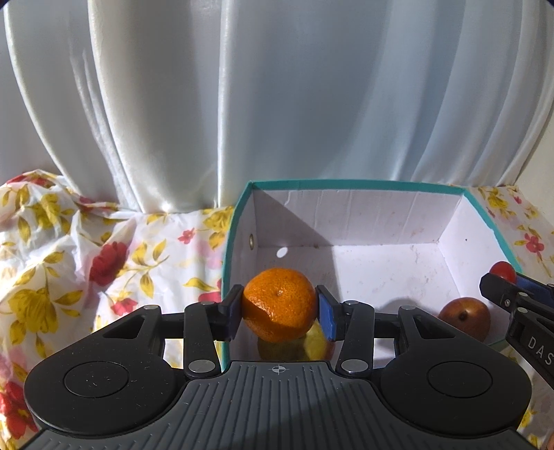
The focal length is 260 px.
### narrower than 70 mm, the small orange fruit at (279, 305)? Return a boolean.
true

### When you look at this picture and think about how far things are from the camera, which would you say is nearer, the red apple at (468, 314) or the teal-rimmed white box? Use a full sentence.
Between the red apple at (468, 314) and the teal-rimmed white box, the one closer to the camera is the red apple.

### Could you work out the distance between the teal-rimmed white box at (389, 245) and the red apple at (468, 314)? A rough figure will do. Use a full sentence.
As the crow flies, the teal-rimmed white box at (389, 245) to the red apple at (468, 314) is 159 mm.

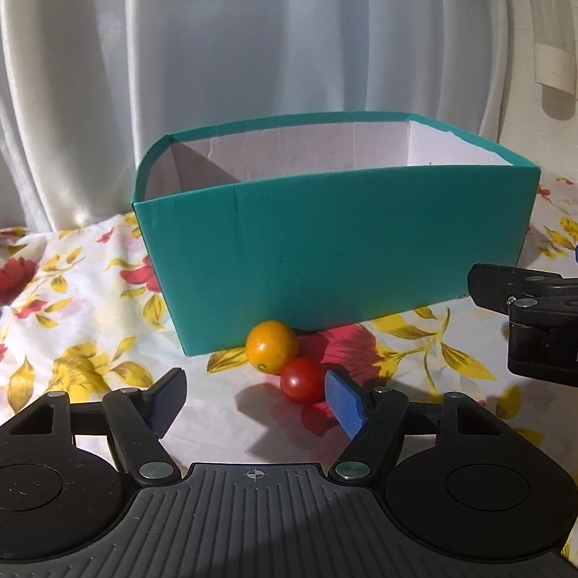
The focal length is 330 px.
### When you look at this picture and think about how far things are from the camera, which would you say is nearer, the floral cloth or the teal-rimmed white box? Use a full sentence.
Between the floral cloth and the teal-rimmed white box, the one closer to the camera is the teal-rimmed white box.

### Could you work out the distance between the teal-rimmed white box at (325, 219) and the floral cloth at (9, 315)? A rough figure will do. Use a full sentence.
As the crow flies, the teal-rimmed white box at (325, 219) to the floral cloth at (9, 315) is 312 mm.

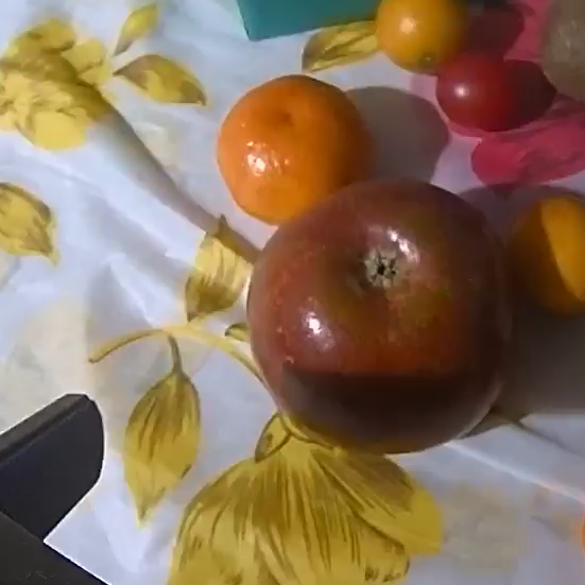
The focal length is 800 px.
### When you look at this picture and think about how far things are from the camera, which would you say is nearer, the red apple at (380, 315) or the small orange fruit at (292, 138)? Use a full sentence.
Between the red apple at (380, 315) and the small orange fruit at (292, 138), the one closer to the camera is the red apple.

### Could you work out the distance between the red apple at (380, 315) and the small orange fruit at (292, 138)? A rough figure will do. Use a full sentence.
As the crow flies, the red apple at (380, 315) to the small orange fruit at (292, 138) is 65 mm.

